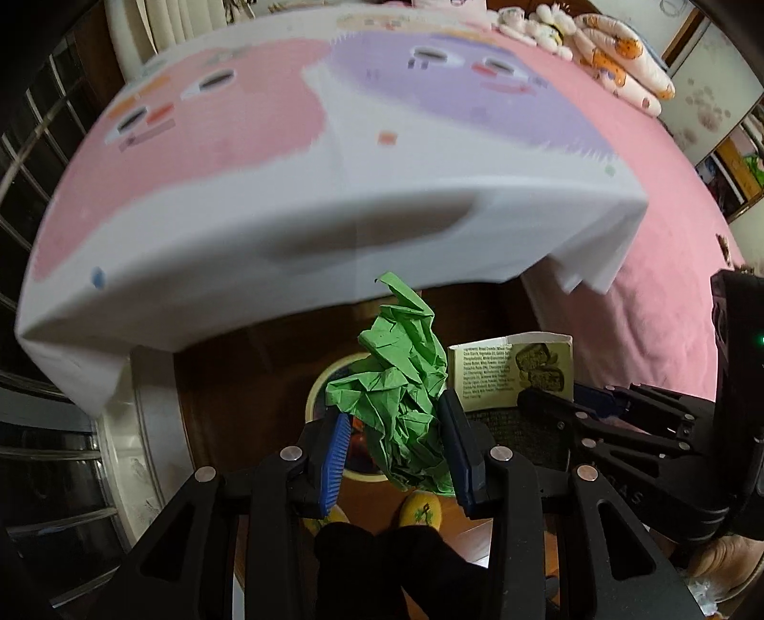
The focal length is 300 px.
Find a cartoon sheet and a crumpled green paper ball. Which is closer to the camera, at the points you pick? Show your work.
Cartoon sheet: at (334, 215), depth ≈ 18.8 cm
Crumpled green paper ball: at (401, 381), depth ≈ 10.8 cm
Compare the depths: 10.8 < 18.8
Closer to the camera: crumpled green paper ball
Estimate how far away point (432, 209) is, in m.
0.212
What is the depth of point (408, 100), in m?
0.176
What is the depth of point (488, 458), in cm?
7.4
